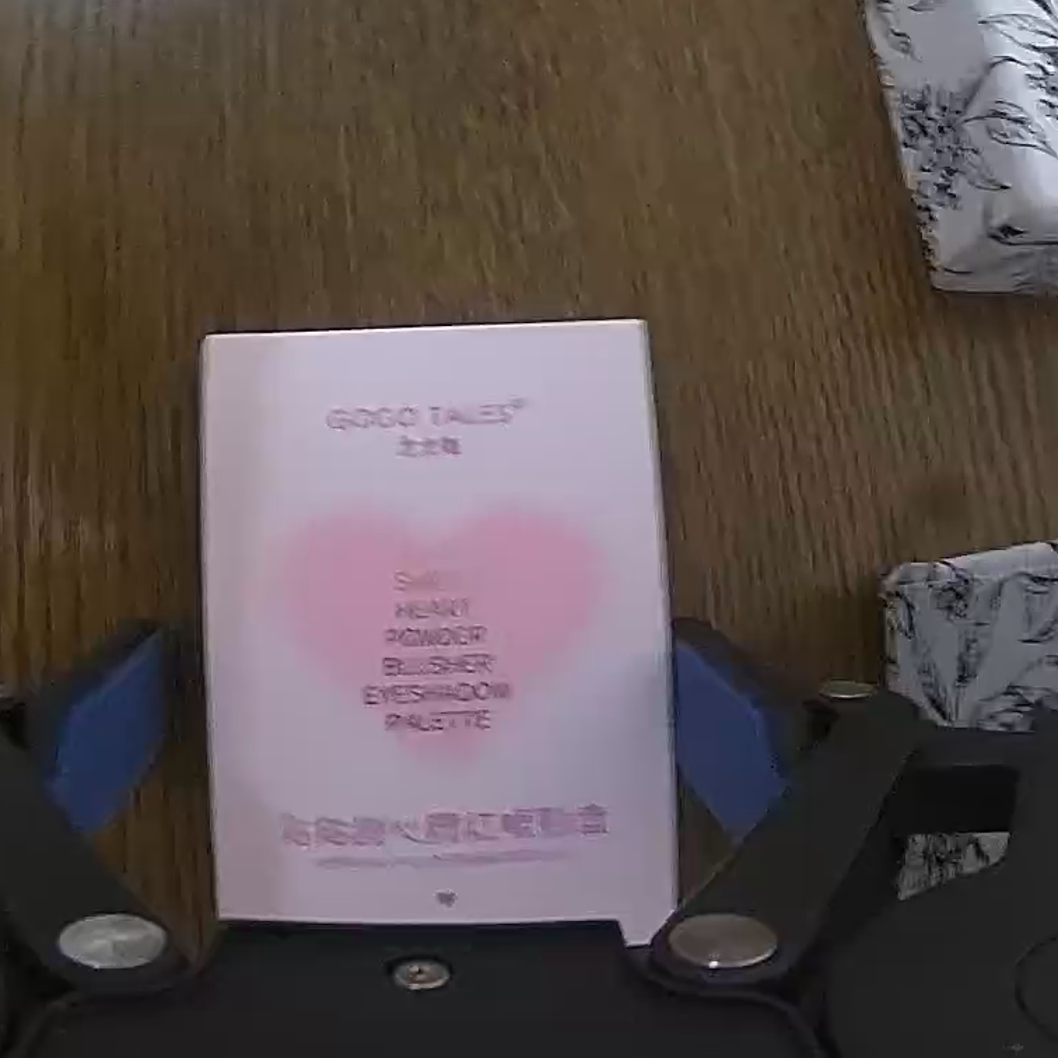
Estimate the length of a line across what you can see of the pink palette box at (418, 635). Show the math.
Actual size ≈ 5.7 cm
Edge pixels: (201, 642), (671, 628)
Size in pixels = √((671 − 201)² + (642 − 628)²) = 470 px
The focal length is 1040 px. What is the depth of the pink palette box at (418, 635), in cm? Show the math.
Depth = focal length × actual size / size in pixels = 1040 × 5.7 / 470 = 12.6 cm
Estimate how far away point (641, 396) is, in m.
0.127
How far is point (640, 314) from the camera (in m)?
0.162
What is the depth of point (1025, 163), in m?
0.132
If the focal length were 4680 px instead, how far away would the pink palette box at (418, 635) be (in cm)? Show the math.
Depth = focal length × actual size / size in pixels = 4680 × 5.7 / 470 = 56.8 cm
